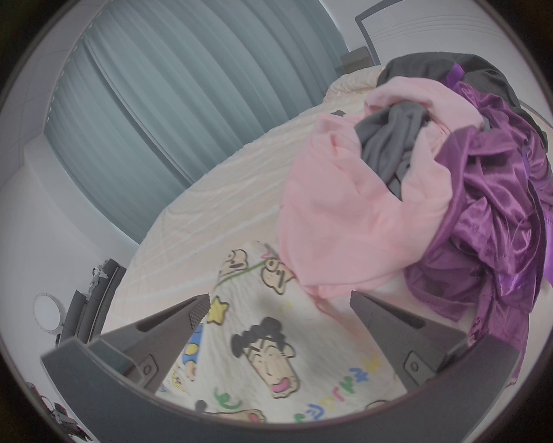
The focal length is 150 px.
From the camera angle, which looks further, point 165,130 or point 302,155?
point 165,130

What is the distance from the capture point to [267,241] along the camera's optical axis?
0.596 ft

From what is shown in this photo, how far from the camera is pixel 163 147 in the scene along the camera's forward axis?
1052mm

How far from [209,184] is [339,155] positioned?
2.102 ft

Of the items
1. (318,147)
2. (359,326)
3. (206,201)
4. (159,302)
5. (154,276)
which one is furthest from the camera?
(206,201)

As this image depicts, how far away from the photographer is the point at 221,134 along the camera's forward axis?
1.055 meters

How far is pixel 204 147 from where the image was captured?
1.108 m

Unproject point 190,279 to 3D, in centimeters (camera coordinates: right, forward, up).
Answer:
(-14.2, 22.1, -9.6)

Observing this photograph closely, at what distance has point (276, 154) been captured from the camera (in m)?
0.404

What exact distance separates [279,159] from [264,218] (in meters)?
0.208

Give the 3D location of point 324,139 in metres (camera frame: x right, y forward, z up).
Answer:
(0.040, 0.111, 0.067)

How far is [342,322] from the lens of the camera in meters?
0.087

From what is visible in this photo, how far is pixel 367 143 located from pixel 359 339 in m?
0.144

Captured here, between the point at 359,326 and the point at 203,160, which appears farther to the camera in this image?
the point at 203,160

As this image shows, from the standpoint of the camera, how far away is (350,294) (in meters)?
0.091

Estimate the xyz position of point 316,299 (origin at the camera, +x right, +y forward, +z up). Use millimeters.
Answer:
(31, 103, -59)

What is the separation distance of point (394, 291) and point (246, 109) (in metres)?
1.285

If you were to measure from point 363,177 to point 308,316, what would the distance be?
0.341 feet

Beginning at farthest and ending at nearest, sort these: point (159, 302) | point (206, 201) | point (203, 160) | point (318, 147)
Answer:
1. point (203, 160)
2. point (206, 201)
3. point (159, 302)
4. point (318, 147)

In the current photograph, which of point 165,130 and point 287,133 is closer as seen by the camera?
point 287,133

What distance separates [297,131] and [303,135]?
0.091m

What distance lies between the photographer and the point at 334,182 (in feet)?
0.339

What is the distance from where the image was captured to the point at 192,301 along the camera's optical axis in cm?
7.3
